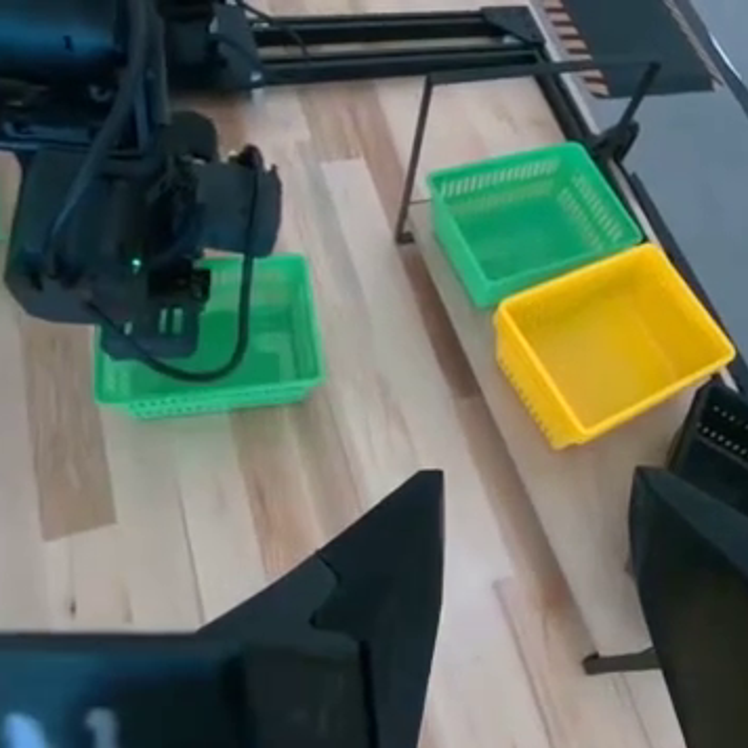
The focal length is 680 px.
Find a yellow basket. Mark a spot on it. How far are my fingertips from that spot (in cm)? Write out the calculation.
Where the fingertips would meet: pixel (542, 497), depth: about 10.9 cm
Yellow basket: pixel (612, 339), depth: about 57.2 cm
Ahead = object depth - fingertip depth = 57.2 - 10.9 = 46.3 cm
Right of the fingertips: about 10.4 cm
Down from the fingertips: about -5.5 cm
Total distance = sqrt(ahead^2 + right^2 + down^2) = sqrt(46.3^2 + 10.4^2 + (-5.5)^2) = 47.8 cm
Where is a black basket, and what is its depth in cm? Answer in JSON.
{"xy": [742, 452], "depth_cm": 53.5}
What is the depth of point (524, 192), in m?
0.606
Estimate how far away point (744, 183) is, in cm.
211.7
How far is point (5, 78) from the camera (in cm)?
30.5
